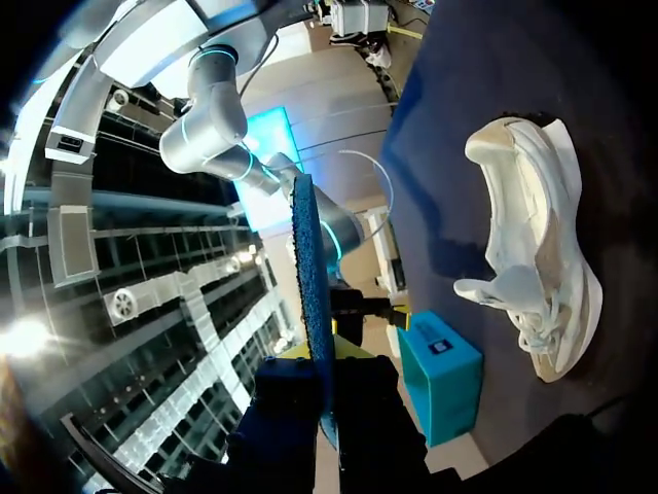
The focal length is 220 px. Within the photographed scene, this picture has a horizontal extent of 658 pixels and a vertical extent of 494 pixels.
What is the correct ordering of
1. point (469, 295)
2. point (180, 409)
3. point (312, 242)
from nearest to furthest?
point (312, 242) < point (469, 295) < point (180, 409)

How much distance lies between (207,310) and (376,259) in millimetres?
3963

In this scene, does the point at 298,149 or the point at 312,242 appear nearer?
the point at 312,242

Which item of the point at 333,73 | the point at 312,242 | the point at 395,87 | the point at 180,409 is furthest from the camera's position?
the point at 180,409

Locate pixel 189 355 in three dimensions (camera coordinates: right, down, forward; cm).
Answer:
(-284.6, 213.6, 346.5)

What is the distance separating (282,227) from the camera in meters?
2.362

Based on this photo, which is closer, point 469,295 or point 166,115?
point 469,295

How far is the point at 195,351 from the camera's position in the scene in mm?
3664

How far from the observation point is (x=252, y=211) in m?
1.902

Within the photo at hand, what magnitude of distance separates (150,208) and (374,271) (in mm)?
4342

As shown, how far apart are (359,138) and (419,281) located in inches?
71.79

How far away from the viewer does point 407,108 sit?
16.99 inches

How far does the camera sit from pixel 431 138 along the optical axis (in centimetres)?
39.0

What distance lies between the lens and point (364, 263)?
241.5 cm

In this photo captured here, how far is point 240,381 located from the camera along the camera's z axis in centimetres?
449.1

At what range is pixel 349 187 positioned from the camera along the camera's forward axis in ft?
7.169

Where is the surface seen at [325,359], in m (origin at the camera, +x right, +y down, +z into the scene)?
(-0.001, 0.040, 0.074)

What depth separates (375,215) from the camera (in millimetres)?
1789

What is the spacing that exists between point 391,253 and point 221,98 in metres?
1.792

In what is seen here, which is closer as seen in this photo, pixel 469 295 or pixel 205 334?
pixel 469 295

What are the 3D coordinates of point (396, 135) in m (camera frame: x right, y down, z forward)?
(0.212, -0.360, 0.578)

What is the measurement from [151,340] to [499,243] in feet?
14.652

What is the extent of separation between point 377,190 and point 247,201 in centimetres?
132.5
